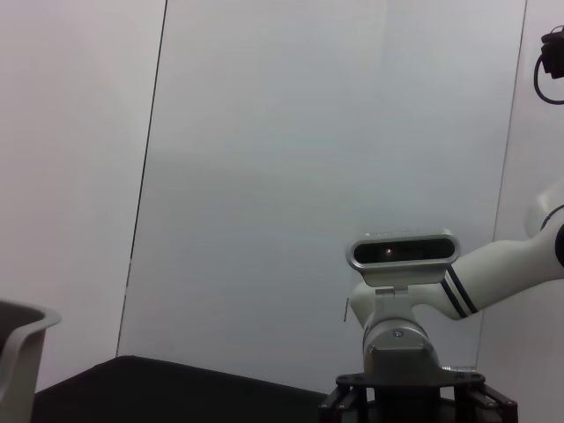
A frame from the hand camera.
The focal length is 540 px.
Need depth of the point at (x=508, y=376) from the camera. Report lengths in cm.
87.6
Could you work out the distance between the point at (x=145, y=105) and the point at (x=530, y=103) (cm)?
63.7
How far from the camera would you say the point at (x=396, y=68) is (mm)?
884
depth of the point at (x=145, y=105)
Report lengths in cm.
89.1
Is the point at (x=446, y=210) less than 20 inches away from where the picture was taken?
No.
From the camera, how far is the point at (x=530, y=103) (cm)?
89.8
